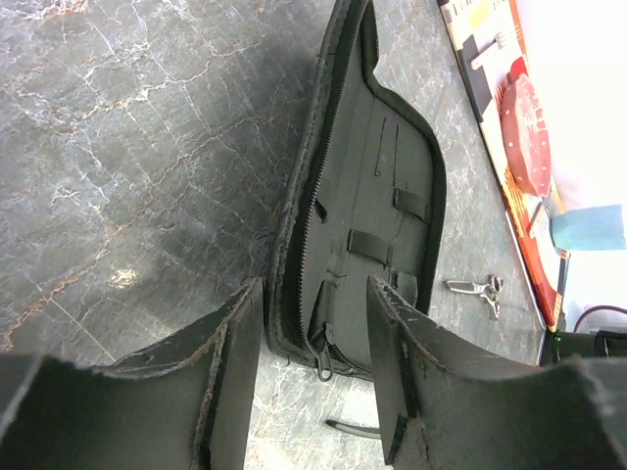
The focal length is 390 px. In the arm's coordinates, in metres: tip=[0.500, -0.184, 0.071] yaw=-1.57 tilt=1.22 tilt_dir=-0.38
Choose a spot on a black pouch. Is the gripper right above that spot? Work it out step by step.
Black pouch: at (362, 214)
Going straight down, the gripper lands at: (273, 286)
Offset right in the picture ≈ 0.103 m
Offset up in the picture ≈ 0.055 m
Picture right, in the arm's axes = (cos(yaw), sin(yaw)) = (cos(-1.57), sin(-1.57)) = (0.001, -1.000)
Picture up, in the arm's axes = (-sin(yaw), cos(yaw)) = (1.000, 0.001)
Move = offset right * picture right + offset up * picture up = 0.103 * (0.001, -1.000) + 0.055 * (1.000, 0.001) = (0.055, -0.103) m
New position = tip + move = (0.500, -0.184) + (0.055, -0.103) = (0.555, -0.287) m
Length of the move = sqrt(0.055^2 + (-0.103)^2) = 0.117 m
Lined up (within 0.02 m)? 0.117 >= 0.02, so no
